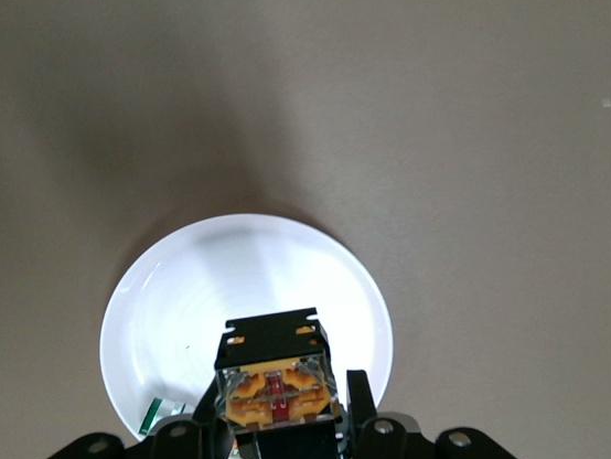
What distance separates the orange switch seen at 275,382 from the camera? No need to be exact.
About 124 mm.
How far does the camera sit from the spot at pixel 473,241? No need to be exact.
Somewhere near 288 mm.
Range to the spot at pixel 407,426? No need to be exact.
Roughly 119 mm.
Depth check: which is nearer the camera, the spot at pixel 147,456 or the spot at pixel 595,333?
The nearer one is the spot at pixel 147,456.
What's the z-distance of the spot at pixel 458,424 from the camera? No need to be exact.
I'd estimate 312 mm.
Judging from the image, how far is the orange switch seen at 275,382 from the spot at pixel 595,333? No need to be exact.
It's about 290 mm.
